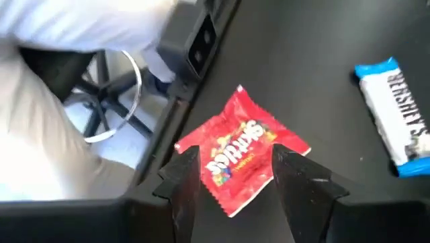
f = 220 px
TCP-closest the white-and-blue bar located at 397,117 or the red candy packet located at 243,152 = red candy packet
